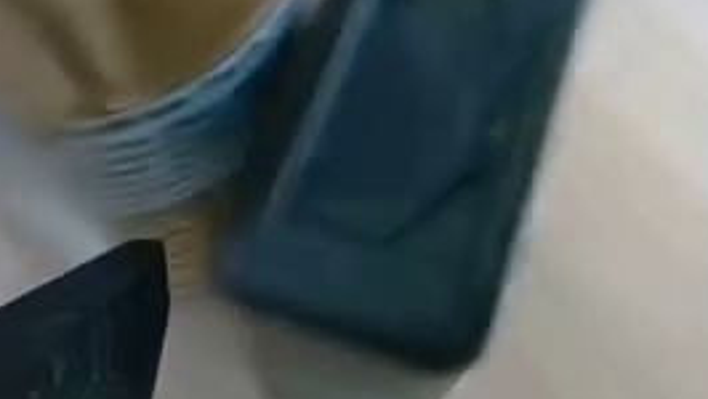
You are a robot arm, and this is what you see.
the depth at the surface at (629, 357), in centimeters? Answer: 16.9
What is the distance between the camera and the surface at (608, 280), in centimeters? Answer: 17.4
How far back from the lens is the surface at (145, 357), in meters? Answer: 0.100
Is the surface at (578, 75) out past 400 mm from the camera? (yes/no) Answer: no
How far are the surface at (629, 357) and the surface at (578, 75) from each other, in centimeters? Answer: 6.2
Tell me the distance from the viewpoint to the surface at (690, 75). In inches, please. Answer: 7.5
